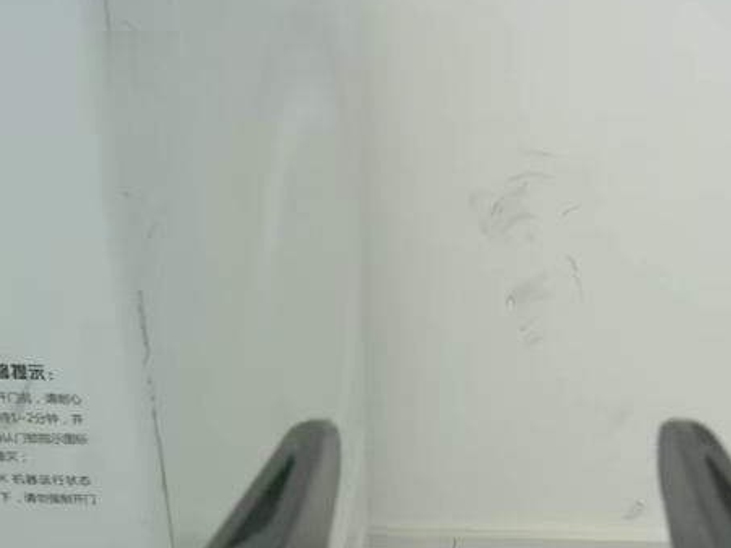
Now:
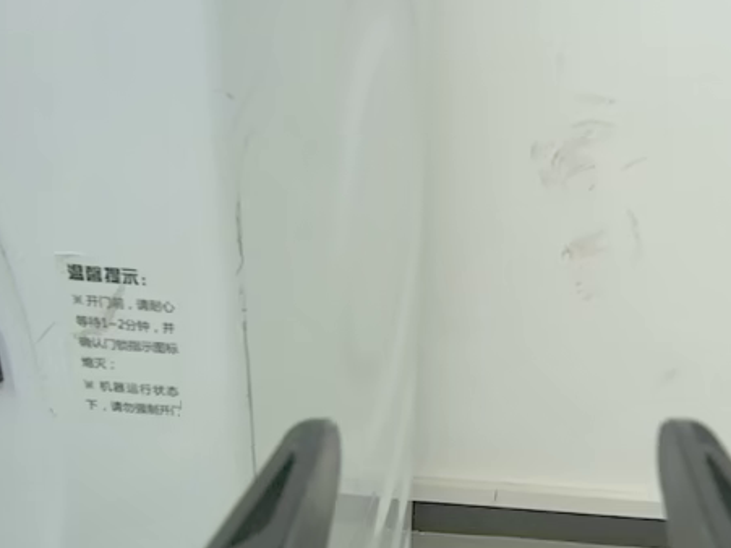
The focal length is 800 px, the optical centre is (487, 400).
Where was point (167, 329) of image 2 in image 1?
[76, 421]
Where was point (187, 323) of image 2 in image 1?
[95, 414]
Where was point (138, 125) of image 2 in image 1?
[37, 229]
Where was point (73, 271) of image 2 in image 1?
out of view
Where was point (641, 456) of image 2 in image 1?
[595, 495]
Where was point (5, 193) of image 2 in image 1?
out of view
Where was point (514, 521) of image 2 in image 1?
out of view
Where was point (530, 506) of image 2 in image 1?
out of view
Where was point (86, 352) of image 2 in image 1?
out of view
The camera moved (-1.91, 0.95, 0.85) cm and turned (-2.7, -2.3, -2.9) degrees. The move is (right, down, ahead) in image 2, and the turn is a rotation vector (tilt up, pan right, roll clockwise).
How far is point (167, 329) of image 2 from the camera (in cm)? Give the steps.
Same point in image 1: (76, 421)
Lens distortion: small
With the camera's turn undone = (76, 421) rotated by (2.7, 2.3, 2.9) degrees = (116, 364)
Parallax in x = 116 - 167 = -51 px
Pixels from centre = 116 - 487 = -371 px
Depth = (focal length * move right - pixels from centre * move ahead) / parallax = (800 * (-1.91) - (-371) * 0.85) / (-51) = (-1528 - (-315.35)) / (-51) = -1212.65 / (-51) = 23.8 cm
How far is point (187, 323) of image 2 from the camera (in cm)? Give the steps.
Same point in image 1: (95, 414)
Lens distortion: small
With the camera's turn undone = (95, 414) rotated by (2.7, 2.3, 2.9) degrees = (134, 358)
Parallax in x = 134 - 187 = -53 px
Pixels from centre = 134 - 487 = -353 px
Depth = (focal length * move right - pixels from centre * move ahead) / parallax = (800 * (-1.91) - (-353) * 0.85) / (-53) = (-1528 - (-300.05)) / (-53) = -1227.95 / (-53) = 23.2 cm
